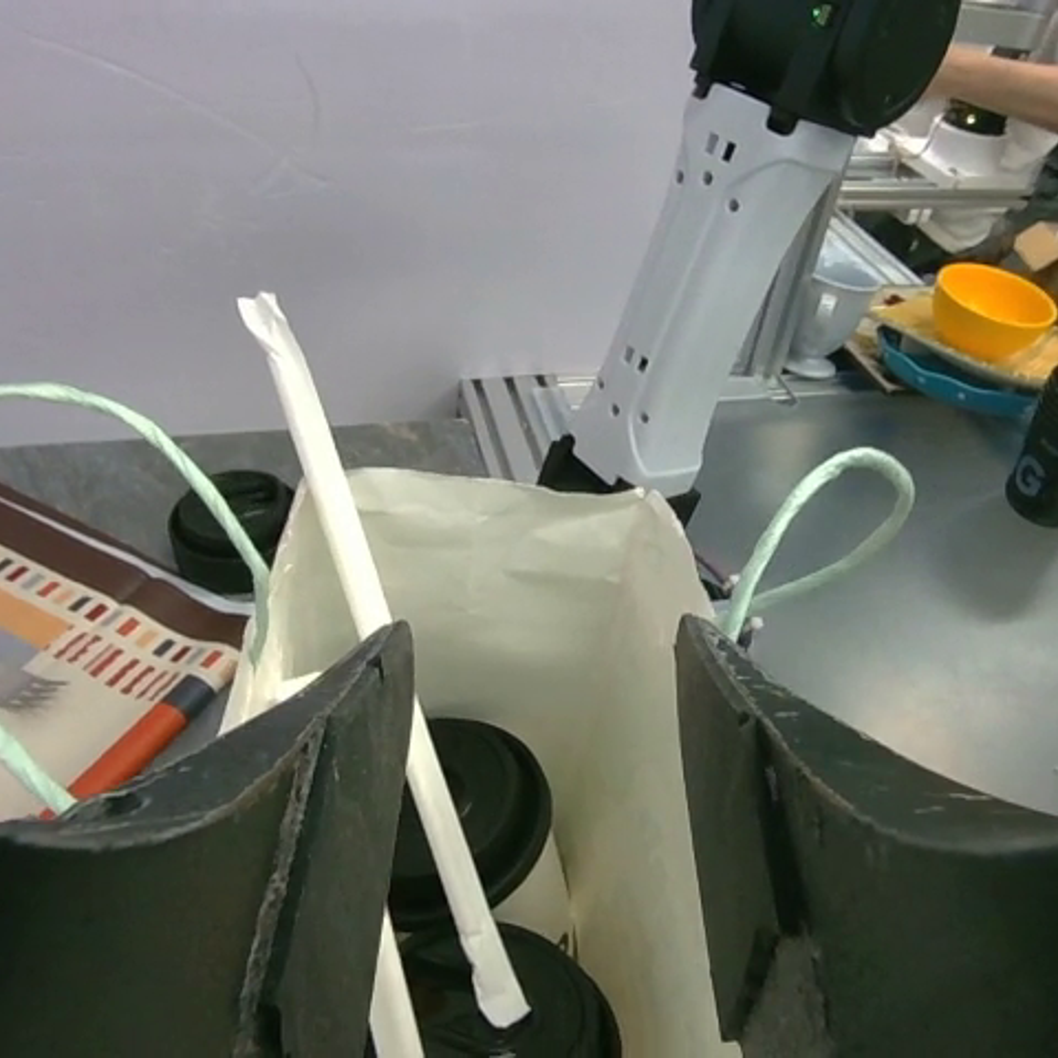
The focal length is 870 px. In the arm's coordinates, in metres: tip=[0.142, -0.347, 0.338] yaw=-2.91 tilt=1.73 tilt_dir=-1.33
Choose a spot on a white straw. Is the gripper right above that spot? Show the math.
White straw: at (501, 997)
Going straight down, the gripper lands at: (523, 1011)
Offset right in the picture ≈ -0.007 m
Offset up in the picture ≈ 0.003 m
Picture right, in the arm's axes = (cos(yaw), sin(yaw)) = (cos(-2.91), sin(-2.91)) = (-0.973, -0.230)
Picture up, in the arm's axes = (-sin(yaw), cos(yaw)) = (0.230, -0.973)
Move = offset right · picture right + offset up · picture up = -0.007 · (-0.973, -0.230) + 0.003 · (0.230, -0.973) = (0.008, -0.001) m
Target = tip + move = (0.142, -0.347) + (0.008, -0.001) = (0.150, -0.348) m
Distance to move = √(0.008² + (-0.001)²) = 0.008 m
Lined up (within 0.02 m)? 0.008 < 0.02, so yes
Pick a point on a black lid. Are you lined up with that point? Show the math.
Black lid: at (494, 776)
Going straight down, the gripper lands at: (523, 1011)
Offset right in the picture ≈ -0.013 m
Offset up in the picture ≈ 0.084 m
Picture right, in the arm's axes = (cos(yaw), sin(yaw)) = (cos(-2.91), sin(-2.91)) = (-0.973, -0.230)
Picture up, in the arm's axes = (-sin(yaw), cos(yaw)) = (0.230, -0.973)
Move = offset right · picture right + offset up · picture up = -0.013 · (-0.973, -0.230) + 0.084 · (0.230, -0.973) = (0.032, -0.079) m
Target = tip + move = (0.142, -0.347) + (0.032, -0.079) = (0.174, -0.426) m
Distance to move = √(0.032² + (-0.079)²) = 0.085 m
Lined up (within 0.02 m)? 0.085 ≥ 0.02, so no
